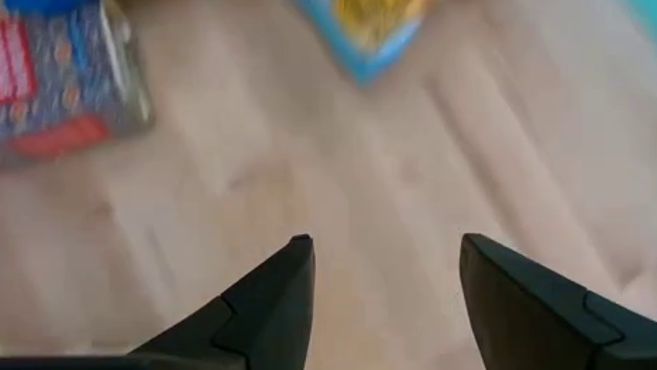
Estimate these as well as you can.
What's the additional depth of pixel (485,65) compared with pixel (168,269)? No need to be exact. About 37 mm further away.
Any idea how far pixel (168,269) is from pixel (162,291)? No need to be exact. That's roughly 11 mm.
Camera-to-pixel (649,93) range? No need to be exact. 270 mm, roughly.
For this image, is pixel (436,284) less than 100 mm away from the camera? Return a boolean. false
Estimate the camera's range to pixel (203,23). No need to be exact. 259 mm.
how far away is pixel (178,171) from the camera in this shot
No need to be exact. 240 mm from the camera.
